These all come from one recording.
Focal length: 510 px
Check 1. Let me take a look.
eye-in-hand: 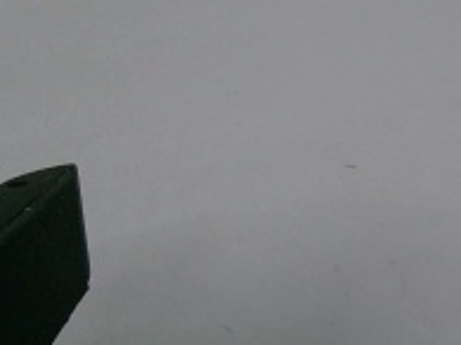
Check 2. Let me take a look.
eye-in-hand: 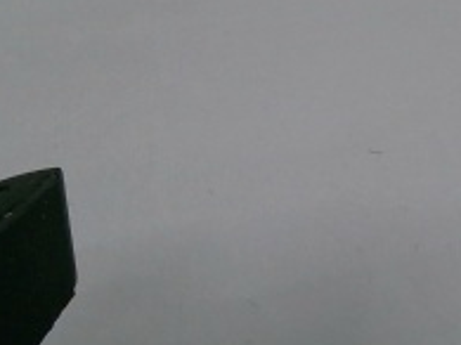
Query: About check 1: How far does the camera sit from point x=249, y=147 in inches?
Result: 7.0 inches
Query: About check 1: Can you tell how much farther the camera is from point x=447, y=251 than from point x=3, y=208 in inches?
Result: 2.9 inches
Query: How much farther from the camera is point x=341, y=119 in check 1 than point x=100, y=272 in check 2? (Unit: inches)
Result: 1.7 inches
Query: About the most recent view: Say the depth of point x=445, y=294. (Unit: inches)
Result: 5.6 inches
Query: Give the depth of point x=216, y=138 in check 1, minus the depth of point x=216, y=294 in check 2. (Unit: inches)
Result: 1.5 inches
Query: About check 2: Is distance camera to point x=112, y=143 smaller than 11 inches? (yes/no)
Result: Yes
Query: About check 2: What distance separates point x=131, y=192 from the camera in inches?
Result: 6.4 inches
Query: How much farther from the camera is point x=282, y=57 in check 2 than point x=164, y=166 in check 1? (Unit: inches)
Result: 1.3 inches
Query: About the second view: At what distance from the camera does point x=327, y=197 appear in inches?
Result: 6.4 inches
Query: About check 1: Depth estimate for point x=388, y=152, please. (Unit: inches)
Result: 7.0 inches
